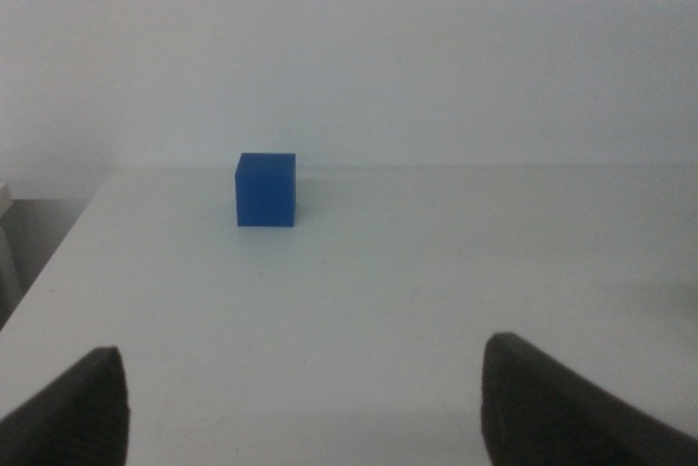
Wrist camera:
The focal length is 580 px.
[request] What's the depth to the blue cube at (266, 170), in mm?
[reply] Approximately 513 millimeters.
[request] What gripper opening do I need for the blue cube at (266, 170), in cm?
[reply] Approximately 5.1 centimeters.
